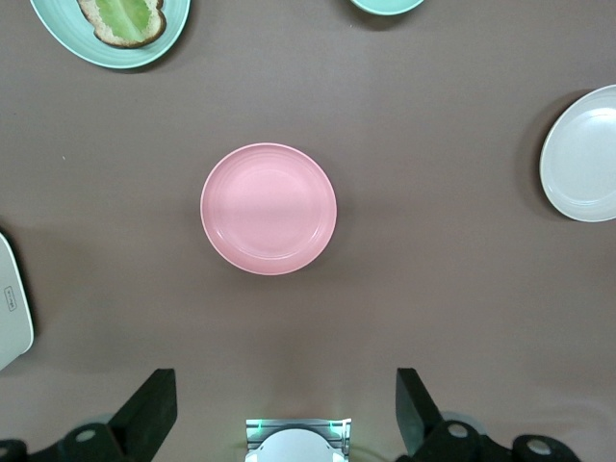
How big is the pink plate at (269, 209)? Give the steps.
True size ~ 19.8 cm
Opposite edges: (200, 208), (336, 208)
Size in pixels = 336 - 200 = 136 px
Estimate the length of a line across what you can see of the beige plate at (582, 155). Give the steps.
True size ~ 17.9 cm
Opposite edges: (577, 99), (577, 220)
Size in pixels = 220 - 99 = 121 px
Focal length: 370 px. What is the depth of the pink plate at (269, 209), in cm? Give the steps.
Distance from the camera = focal length * true size / size in pixels = 370 * 19.8 / 136 = 53.9 cm
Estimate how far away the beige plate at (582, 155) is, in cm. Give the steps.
Distance from the camera = focal length * true size / size in pixels = 370 * 17.9 / 121 = 54.7 cm
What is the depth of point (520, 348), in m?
0.656
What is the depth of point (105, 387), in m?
0.657
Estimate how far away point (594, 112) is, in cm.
52.9
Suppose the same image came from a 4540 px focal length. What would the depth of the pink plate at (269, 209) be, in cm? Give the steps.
Distance from the camera = focal length * true size / size in pixels = 4540 * 19.8 / 136 = 661.0 cm
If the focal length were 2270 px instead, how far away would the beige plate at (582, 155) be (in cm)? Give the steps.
Distance from the camera = focal length * true size / size in pixels = 2270 * 17.9 / 121 = 335.8 cm
